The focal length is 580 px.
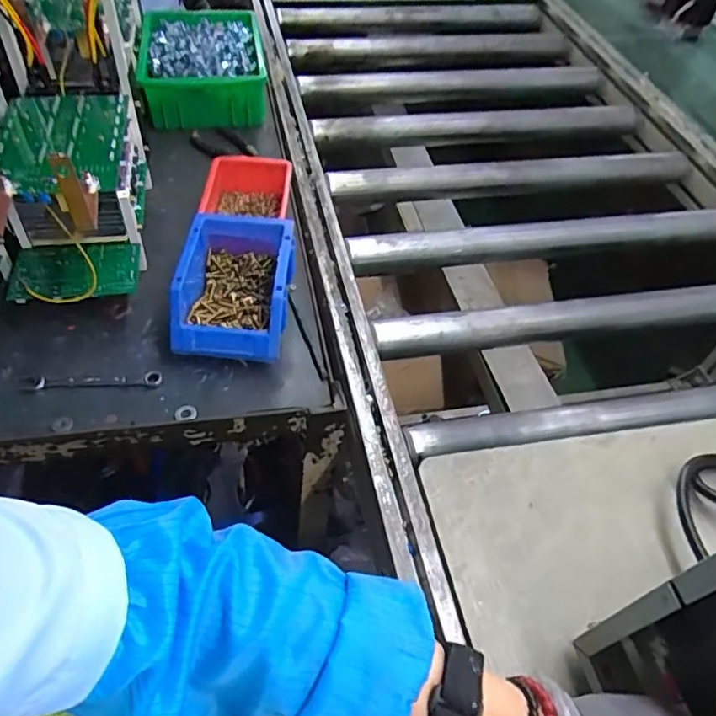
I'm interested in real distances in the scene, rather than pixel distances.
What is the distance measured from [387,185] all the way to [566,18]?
2.314 ft

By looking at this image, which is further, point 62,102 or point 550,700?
point 62,102

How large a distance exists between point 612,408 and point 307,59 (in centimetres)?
87.7

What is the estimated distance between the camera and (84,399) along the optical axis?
538 mm

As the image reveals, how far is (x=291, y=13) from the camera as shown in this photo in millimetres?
1188

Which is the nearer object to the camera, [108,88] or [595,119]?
[108,88]

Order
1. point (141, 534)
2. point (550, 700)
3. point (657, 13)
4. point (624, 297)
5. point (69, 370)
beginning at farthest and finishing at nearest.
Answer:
1. point (657, 13)
2. point (624, 297)
3. point (69, 370)
4. point (550, 700)
5. point (141, 534)

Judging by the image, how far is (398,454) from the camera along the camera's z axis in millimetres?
542

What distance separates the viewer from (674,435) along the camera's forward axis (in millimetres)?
583

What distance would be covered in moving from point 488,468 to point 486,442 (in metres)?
0.046

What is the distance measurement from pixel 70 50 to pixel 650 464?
2.836ft

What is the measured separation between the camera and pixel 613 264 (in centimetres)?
133.5

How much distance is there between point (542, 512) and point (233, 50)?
0.782m

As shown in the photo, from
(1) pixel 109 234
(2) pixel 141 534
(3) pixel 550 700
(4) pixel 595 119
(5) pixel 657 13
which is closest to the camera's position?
(2) pixel 141 534

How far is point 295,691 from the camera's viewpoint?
0.945 ft

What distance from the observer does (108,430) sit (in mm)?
507

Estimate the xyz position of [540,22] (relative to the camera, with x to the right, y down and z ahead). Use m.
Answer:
(0.393, -0.725, 1.305)

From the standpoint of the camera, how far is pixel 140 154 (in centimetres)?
69.1

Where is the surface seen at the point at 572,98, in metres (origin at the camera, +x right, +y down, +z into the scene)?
(0.415, -0.502, 1.169)

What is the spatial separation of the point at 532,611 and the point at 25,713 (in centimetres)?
36.9

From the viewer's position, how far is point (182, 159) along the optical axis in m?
0.811

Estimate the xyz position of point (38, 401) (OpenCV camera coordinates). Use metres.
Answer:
(-0.305, 0.042, 0.533)
